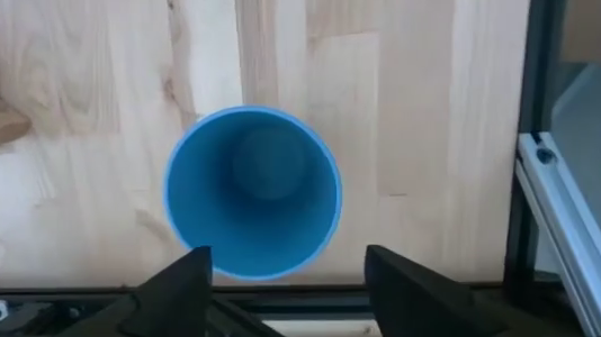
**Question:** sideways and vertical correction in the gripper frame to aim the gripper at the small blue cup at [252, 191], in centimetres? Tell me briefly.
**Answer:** You'd move 1.4 centimetres to the left and 2.8 centimetres down.

